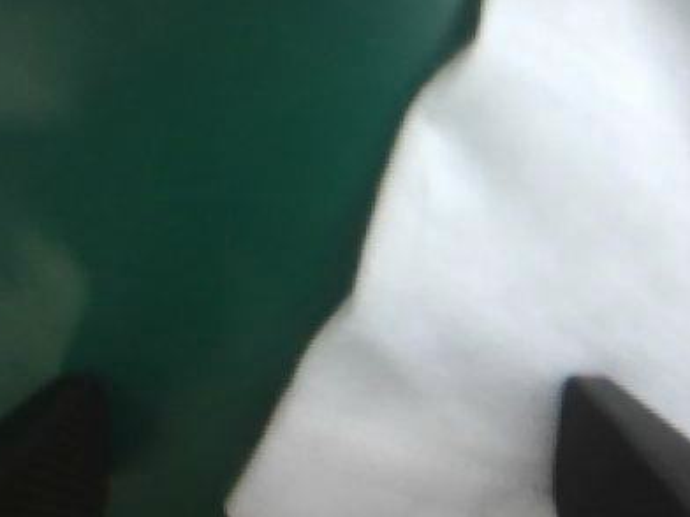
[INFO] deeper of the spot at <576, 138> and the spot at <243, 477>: spot at <243, 477>
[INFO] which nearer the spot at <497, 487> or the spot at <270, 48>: spot at <270, 48>
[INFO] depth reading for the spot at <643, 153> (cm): 10.7
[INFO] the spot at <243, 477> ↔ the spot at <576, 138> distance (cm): 6.6
